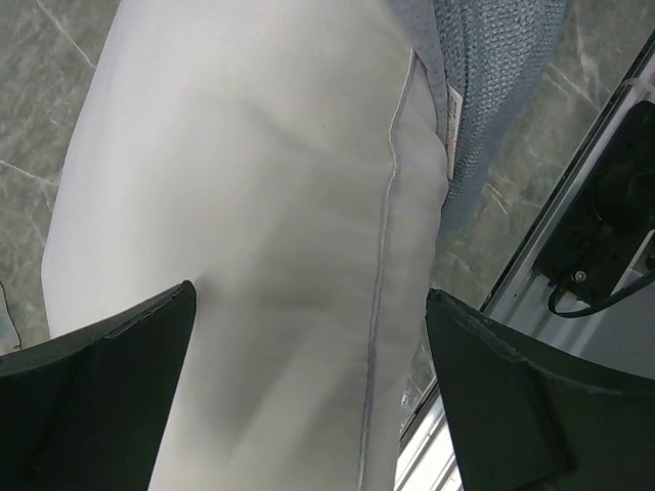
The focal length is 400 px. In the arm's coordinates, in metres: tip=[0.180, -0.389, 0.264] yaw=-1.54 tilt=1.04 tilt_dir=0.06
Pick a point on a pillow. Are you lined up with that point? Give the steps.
Pillow: at (256, 205)
Going straight down, the gripper lands at: (310, 295)
Offset right in the image ≈ -0.021 m
Offset up in the image ≈ 0.034 m
Image right, in the arm's axes = (cos(yaw), sin(yaw)) = (cos(-1.54), sin(-1.54)) = (0.031, -1.000)
Image up, in the arm's axes = (-sin(yaw), cos(yaw)) = (1.000, 0.031)
Move = offset right × image right + offset up × image up = -0.021 × (0.031, -1.000) + 0.034 × (1.000, 0.031) = (0.033, 0.022) m
Target = tip + move = (0.180, -0.389) + (0.033, 0.022) = (0.213, -0.367) m
Distance to move = √(0.033² + 0.022²) = 0.040 m
Lined up (within 0.02 m)? 0.040 ≥ 0.02, so no
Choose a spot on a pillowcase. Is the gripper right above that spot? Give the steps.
Pillowcase: at (491, 82)
Going straight down, the gripper lands at: (310, 295)
Offset right in the image ≈ 0.080 m
Offset up in the image ≈ 0.099 m
Image right, in the arm's axes = (cos(yaw), sin(yaw)) = (cos(-1.54), sin(-1.54)) = (0.031, -1.000)
Image up, in the arm's axes = (-sin(yaw), cos(yaw)) = (1.000, 0.031)
Move = offset right × image right + offset up × image up = 0.080 × (0.031, -1.000) + 0.099 × (1.000, 0.031) = (0.101, -0.077) m
Target = tip + move = (0.180, -0.389) + (0.101, -0.077) = (0.281, -0.466) m
Distance to move = √(0.101² + (-0.077)²) = 0.127 m
Lined up (within 0.02 m)? 0.127 ≥ 0.02, so no
